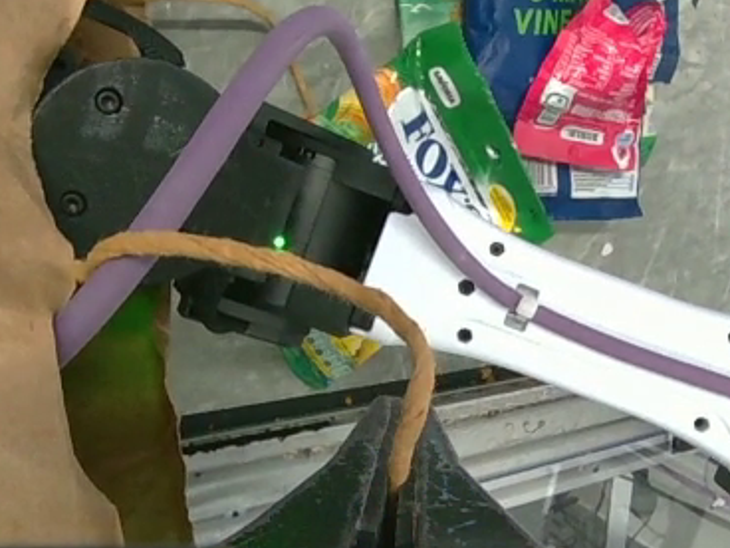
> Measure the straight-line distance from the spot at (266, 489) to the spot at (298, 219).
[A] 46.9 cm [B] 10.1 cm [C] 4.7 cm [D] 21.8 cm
D
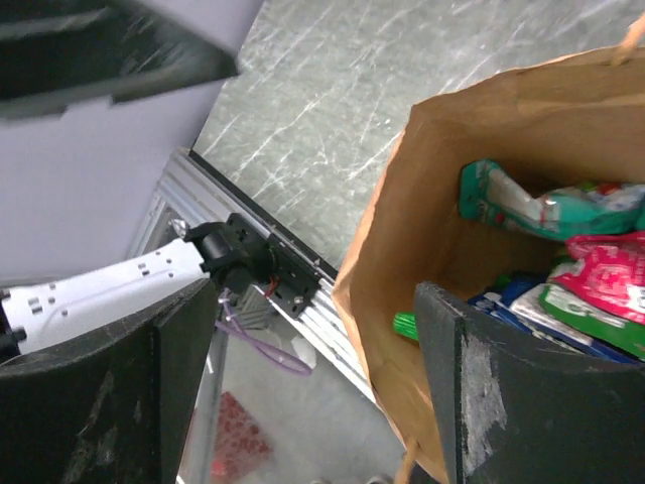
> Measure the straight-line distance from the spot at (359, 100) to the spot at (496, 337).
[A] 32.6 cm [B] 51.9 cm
B
